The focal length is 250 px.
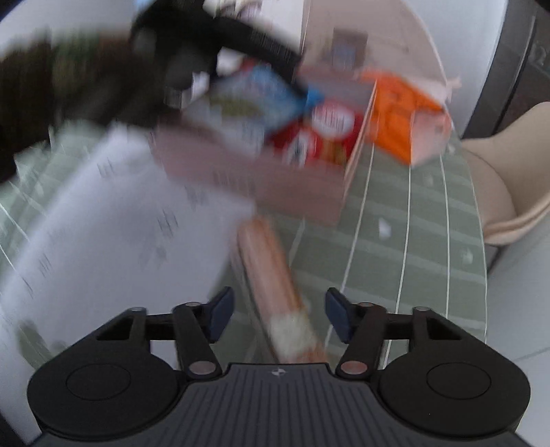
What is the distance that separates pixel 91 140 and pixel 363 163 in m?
0.413

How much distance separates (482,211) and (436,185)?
0.639 meters

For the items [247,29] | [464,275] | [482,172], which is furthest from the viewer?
[482,172]

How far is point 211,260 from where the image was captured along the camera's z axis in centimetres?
20.4

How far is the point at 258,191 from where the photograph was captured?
0.210 metres

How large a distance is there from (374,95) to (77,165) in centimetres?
41.9

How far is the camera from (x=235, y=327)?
0.173 m

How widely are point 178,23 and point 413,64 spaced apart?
468mm

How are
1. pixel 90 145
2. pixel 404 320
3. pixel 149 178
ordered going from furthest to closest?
pixel 90 145, pixel 149 178, pixel 404 320

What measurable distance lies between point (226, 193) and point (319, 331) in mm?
143

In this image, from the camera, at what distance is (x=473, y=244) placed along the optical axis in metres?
0.204

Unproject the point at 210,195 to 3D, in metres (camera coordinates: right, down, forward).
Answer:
(-0.065, -0.034, 0.241)

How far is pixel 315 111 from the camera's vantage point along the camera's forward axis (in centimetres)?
22.9

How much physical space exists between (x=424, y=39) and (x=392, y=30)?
0.077 m

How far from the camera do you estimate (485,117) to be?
44.20 inches

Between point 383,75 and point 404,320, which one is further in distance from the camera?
point 383,75

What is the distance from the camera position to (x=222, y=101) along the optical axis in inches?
8.14

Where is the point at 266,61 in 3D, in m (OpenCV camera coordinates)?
(-0.010, -0.146, 0.186)

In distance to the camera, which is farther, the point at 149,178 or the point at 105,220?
the point at 149,178

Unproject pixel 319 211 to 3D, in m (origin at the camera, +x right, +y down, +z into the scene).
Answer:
(0.032, -0.015, 0.200)

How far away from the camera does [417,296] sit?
0.181 m

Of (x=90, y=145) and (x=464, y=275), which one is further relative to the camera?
(x=90, y=145)

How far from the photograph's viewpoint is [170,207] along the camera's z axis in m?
0.235
